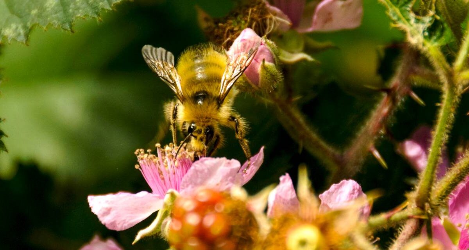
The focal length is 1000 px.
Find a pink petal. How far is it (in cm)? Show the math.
Location: (219, 173)
Endpoints: (181, 182), (262, 163)
Size in pixels = √((262 − 181)² + (182 − 163)²) = 83 px
Physical size ≈ 1.0 cm
Depth = focal length × physical size / size in pixels = 1000 × 1.0 / 83 = 12.0 cm
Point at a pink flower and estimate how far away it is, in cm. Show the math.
Location: (166, 180)
Endpoints: (92, 210), (262, 152)
Size in pixels = √((262 − 92)² + (210 − 152)²) = 180 px
Physical size ≈ 2.3 cm
Depth = focal length × physical size / size in pixels = 1000 × 2.3 / 180 = 12.8 cm
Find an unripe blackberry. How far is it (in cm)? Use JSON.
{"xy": [211, 222], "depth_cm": 10.5}
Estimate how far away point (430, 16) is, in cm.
13.2
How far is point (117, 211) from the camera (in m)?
0.129
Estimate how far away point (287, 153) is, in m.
0.156
